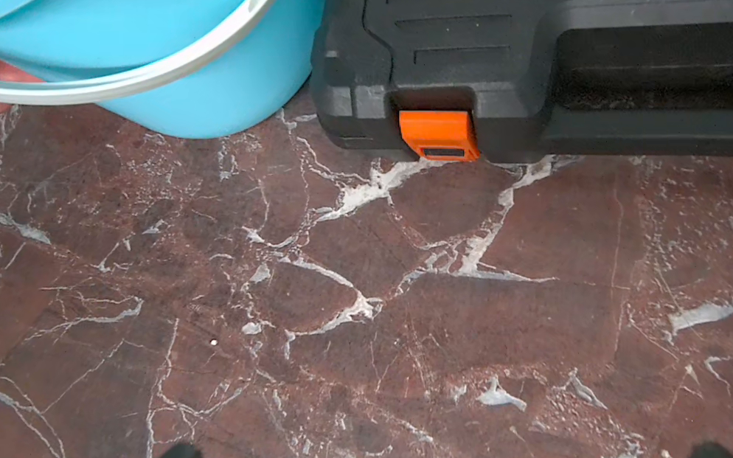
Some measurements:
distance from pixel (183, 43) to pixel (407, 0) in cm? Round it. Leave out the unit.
11

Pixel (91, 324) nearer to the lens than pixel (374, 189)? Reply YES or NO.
NO.

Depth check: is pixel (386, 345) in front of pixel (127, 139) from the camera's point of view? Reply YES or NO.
YES.

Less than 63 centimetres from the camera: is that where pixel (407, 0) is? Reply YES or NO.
YES.

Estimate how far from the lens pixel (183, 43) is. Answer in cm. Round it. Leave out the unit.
26

